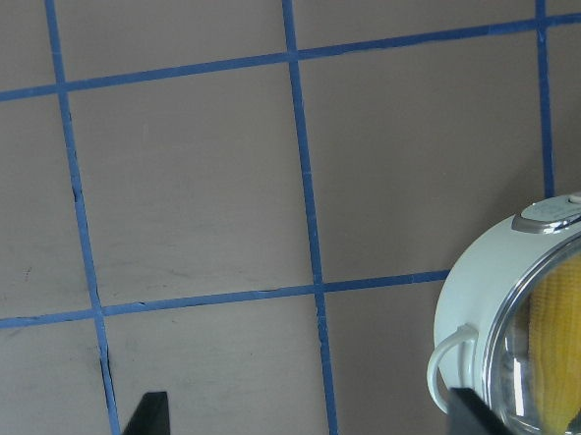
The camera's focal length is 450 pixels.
From the end effector fingertips to the pot @ x=474, y=296 it is 26.9 cm.
